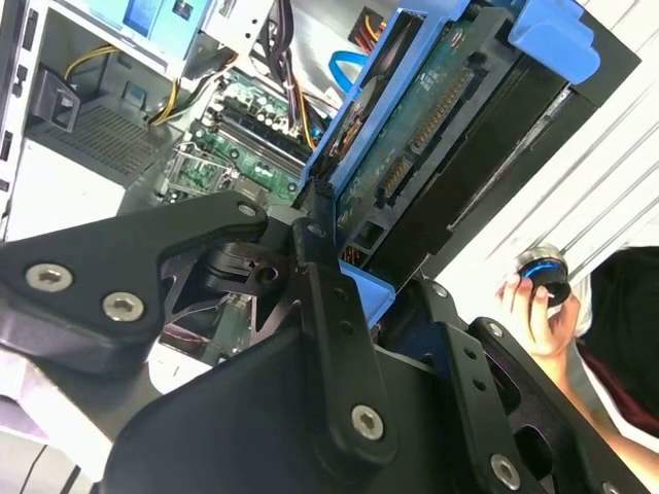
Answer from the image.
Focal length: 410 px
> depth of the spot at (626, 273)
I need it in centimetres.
Around 78.9 centimetres.
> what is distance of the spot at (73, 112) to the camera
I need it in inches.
Around 11.9 inches.
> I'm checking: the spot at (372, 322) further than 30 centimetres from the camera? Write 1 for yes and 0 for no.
0
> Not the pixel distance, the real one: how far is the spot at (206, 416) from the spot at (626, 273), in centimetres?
Around 94.5 centimetres.
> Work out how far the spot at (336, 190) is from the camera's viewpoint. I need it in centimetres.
Around 14.7 centimetres.
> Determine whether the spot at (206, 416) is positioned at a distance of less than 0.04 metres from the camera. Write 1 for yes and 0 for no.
0
